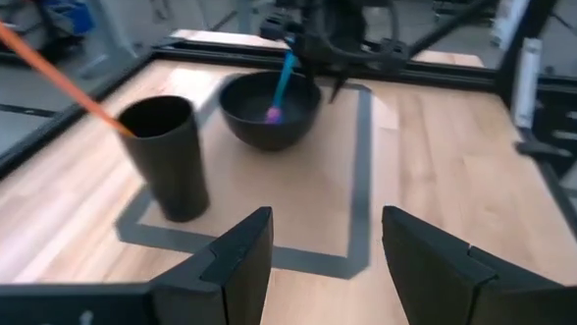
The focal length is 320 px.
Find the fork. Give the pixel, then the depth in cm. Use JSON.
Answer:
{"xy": [282, 81], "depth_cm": 50.8}

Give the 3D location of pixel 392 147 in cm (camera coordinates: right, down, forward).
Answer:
(16.3, -2.3, 49.5)

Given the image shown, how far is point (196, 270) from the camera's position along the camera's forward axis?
0.209 feet

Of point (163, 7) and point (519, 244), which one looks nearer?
point (519, 244)

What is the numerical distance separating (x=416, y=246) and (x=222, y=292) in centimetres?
4.9

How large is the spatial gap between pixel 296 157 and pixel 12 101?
2.985m

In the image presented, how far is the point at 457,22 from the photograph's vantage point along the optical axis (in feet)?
1.880

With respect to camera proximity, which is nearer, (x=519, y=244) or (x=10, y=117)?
(x=519, y=244)

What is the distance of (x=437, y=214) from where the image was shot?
392 millimetres

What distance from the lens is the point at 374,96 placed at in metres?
0.616

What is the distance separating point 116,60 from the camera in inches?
121.71

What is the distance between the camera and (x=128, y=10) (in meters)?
3.638

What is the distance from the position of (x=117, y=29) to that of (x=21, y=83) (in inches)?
38.81

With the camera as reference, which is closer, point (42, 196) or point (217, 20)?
point (42, 196)

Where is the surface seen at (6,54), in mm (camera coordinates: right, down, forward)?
(-2483, -950, 2901)

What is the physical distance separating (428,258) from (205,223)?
34.2cm

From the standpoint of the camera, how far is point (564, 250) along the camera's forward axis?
0.350 meters

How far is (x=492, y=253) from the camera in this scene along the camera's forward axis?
349 mm

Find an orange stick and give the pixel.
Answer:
[52, 68]
